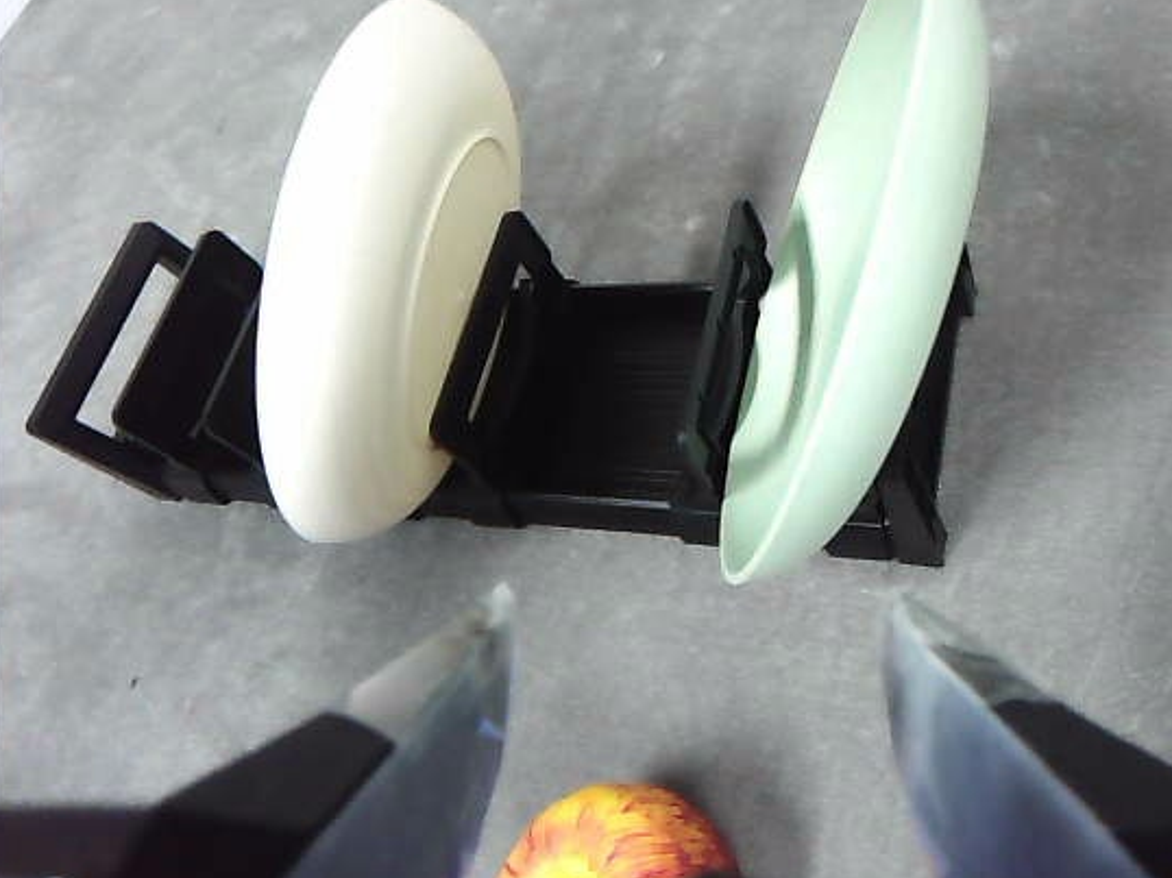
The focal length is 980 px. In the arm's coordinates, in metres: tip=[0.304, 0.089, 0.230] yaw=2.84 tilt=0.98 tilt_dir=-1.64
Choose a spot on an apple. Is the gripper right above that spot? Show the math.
Apple: at (608, 872)
Going straight down, the gripper lands at: (914, 875)
Offset right in the image ≈ -0.077 m
Offset up in the image ≈ -0.005 m
Image right, in the arm's axes = (cos(yaw), sin(yaw)) = (cos(2.84), sin(2.84)) = (-0.955, 0.297)
Image up, in the arm's axes = (-sin(yaw), cos(yaw)) = (-0.297, -0.955)
Move = offset right · image right + offset up · image up = -0.077 · (-0.955, 0.297) + (-0.005) · (-0.297, -0.955) = (0.075, -0.018) m
Target = tip + move = (0.304, 0.089) + (0.075, -0.018) = (0.379, 0.071) m
Length of the move = √(0.075² + (-0.018)²) = 0.077 m
Lined up (within 0.02 m)? 0.077 ≥ 0.02, so no
